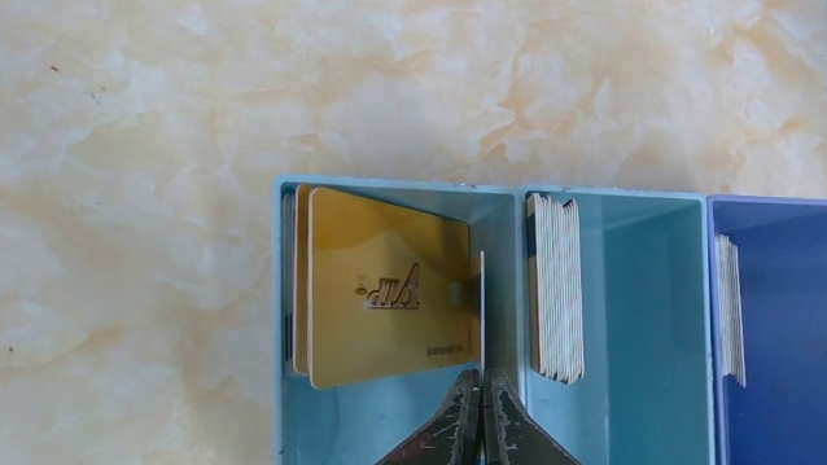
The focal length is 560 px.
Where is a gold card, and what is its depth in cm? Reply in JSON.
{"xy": [389, 263], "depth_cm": 17.8}
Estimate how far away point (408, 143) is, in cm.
24.2
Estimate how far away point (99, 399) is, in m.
0.199
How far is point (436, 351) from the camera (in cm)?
19.4
